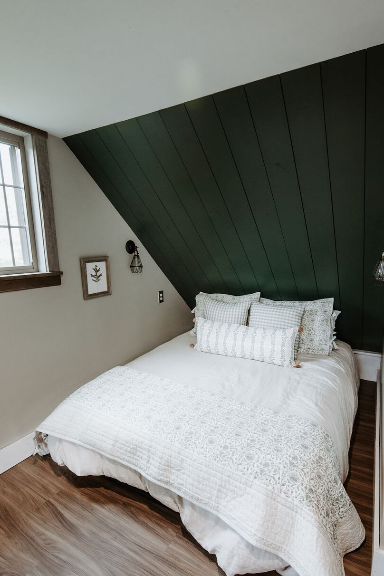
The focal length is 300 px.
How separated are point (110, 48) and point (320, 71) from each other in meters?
0.89

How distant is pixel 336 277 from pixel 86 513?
7.26 ft

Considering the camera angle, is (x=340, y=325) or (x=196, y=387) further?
(x=340, y=325)

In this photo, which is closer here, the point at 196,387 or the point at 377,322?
the point at 196,387

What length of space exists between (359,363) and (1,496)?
9.44 feet

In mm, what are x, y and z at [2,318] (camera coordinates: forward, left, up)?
(1899, 1144, -192)

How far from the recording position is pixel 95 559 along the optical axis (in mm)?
1325

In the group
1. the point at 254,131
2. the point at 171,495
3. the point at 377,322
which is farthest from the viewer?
the point at 377,322

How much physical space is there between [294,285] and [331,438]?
4.54ft

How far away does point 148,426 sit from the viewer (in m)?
1.47

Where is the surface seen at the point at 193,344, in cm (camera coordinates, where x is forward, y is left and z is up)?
(264, -2, -50)

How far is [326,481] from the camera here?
1.16 metres

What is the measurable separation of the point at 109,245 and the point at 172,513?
1.93 m

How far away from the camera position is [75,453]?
1693mm

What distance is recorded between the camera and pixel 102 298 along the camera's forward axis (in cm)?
254

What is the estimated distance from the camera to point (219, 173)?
1.96 meters

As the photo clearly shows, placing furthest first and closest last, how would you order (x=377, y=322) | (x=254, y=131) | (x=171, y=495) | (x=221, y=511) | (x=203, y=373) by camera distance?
(x=377, y=322) > (x=203, y=373) > (x=254, y=131) > (x=171, y=495) > (x=221, y=511)

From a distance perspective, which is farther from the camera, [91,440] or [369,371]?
[369,371]

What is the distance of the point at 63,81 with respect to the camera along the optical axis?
4.97 feet

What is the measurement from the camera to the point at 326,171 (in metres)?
1.70

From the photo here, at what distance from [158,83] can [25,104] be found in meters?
0.77

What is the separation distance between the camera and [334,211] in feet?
6.12

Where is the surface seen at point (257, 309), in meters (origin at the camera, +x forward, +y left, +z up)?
(2.49, -0.55, -0.18)
